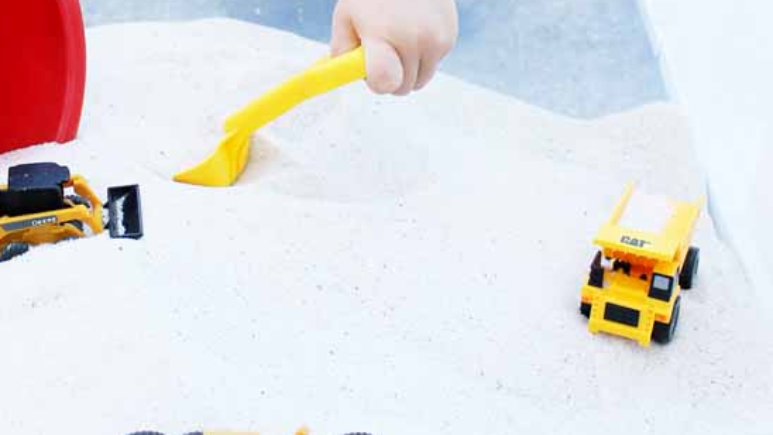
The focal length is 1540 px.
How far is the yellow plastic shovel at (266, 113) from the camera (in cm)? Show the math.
Edge pixels: (188, 185), (358, 48)
Real span ≈ 11.3 cm
Apparent span = sqrt((358 - 188)^2 + (185 - 48)^2) = 218 px
Distance = focal length * real span / apparent span = 1540 * 11.3 / 218 = 79.8 cm
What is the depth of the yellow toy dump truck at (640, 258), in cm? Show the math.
Edge pixels: (659, 196), (624, 339)
Real span ≈ 6.8 cm
Apparent span = sqrt((659 - 624)^2 + (339 - 196)^2) = 147 px
Distance = focal length * real span / apparent span = 1540 * 6.8 / 147 = 71.2 cm
